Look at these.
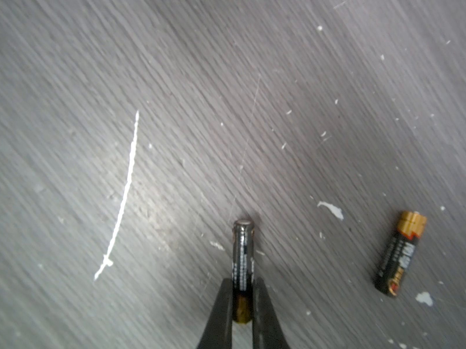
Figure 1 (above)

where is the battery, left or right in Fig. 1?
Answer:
right
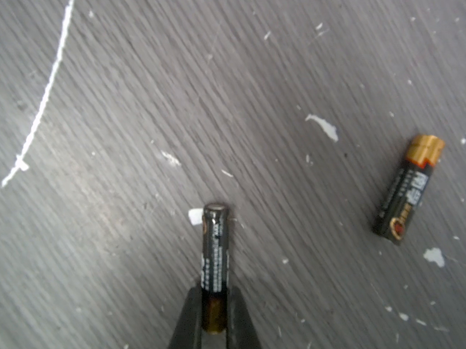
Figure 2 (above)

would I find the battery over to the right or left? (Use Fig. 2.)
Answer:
right
